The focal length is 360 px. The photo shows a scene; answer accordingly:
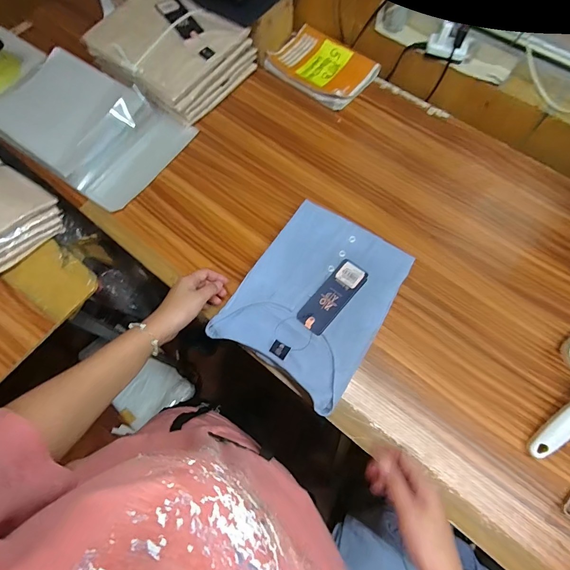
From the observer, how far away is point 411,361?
0.535 metres

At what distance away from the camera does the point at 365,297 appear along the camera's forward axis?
53.4 cm

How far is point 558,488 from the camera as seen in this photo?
47.1 centimetres

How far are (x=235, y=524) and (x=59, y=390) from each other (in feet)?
0.825

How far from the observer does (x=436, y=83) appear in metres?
0.708

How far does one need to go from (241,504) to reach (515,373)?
1.566 feet

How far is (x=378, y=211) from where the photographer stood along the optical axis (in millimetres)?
656

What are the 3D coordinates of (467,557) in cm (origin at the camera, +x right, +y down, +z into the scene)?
(38.1, 57.0, 74.1)

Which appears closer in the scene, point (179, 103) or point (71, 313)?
point (71, 313)

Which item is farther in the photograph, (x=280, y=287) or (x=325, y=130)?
(x=325, y=130)

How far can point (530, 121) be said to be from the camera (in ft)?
2.121

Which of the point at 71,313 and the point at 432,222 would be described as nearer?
the point at 71,313

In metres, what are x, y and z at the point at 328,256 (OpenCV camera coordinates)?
(0.069, -0.045, 0.562)

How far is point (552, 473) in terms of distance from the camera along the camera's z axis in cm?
47.7

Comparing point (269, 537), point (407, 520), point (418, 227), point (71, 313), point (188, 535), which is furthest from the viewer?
point (418, 227)

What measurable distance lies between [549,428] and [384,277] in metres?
0.296

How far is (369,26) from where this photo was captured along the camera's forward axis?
0.714 meters

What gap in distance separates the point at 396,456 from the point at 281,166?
0.520 meters

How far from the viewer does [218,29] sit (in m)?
0.685

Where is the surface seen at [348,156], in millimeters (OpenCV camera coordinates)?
(124, -250, 691)

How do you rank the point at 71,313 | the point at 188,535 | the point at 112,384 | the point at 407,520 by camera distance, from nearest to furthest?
the point at 188,535 < the point at 407,520 < the point at 112,384 < the point at 71,313

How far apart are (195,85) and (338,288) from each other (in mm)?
466

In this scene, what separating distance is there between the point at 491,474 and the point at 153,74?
0.847 metres
